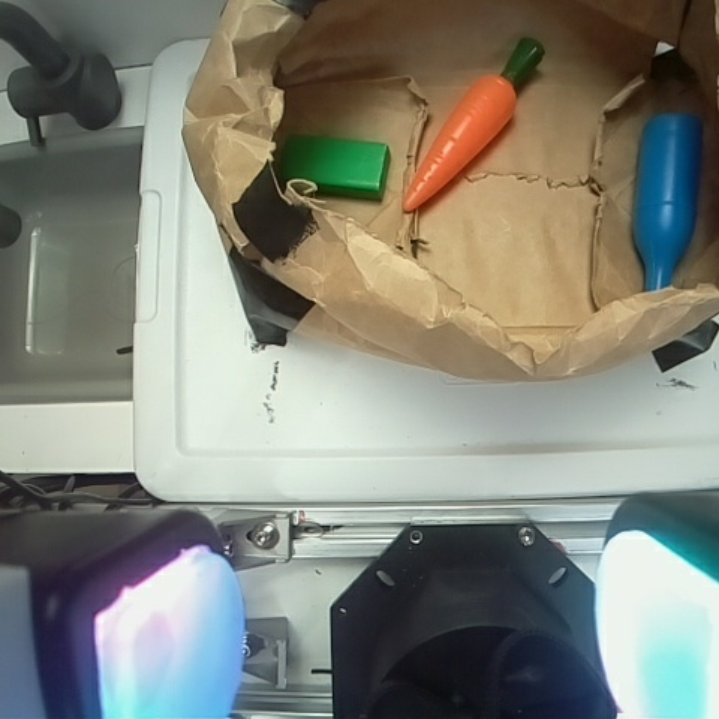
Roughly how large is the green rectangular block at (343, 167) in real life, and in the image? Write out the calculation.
Real size ≈ 6.3 cm
Endpoints: (281, 161), (385, 172)
Size in the image = √((385 − 281)² + (172 − 161)²) = 105 px
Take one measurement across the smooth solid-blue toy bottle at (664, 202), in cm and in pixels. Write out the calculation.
Real size ≈ 3.3 cm
Endpoints: (636, 200), (697, 205)
Size in the image = √((697 − 636)² + (205 − 200)²) = 61 px
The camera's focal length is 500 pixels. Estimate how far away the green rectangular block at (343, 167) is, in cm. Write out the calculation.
Distance from the camera = focal length × real size ÷ size in the image = 500 × 6.3 ÷ 105 = 30.0 cm
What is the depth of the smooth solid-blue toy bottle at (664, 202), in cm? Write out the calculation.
Distance from the camera = focal length × real size ÷ size in the image = 500 × 3.3 ÷ 61 = 27.0 cm
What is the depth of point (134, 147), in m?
0.328
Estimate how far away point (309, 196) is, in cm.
29.5
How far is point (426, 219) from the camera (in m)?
0.291
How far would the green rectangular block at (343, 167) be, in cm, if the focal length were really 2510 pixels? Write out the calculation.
Distance from the camera = focal length × real size ÷ size in the image = 2510 × 6.3 ÷ 105 = 150.6 cm
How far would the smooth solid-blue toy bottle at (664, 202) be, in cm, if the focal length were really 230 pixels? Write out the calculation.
Distance from the camera = focal length × real size ÷ size in the image = 230 × 3.3 ÷ 61 = 12.4 cm
